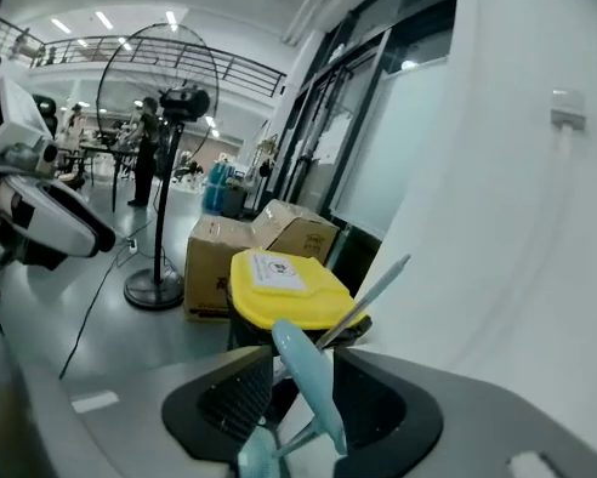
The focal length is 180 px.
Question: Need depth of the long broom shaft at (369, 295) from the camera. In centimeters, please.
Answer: 34.3

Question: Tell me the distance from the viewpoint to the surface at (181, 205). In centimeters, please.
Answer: 304.4

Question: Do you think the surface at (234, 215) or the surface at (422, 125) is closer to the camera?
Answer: surface at (422, 125)

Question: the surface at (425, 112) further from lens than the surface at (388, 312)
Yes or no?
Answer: Yes

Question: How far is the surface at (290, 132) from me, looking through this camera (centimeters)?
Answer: 317.0

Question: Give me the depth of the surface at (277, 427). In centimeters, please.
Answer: 47.9

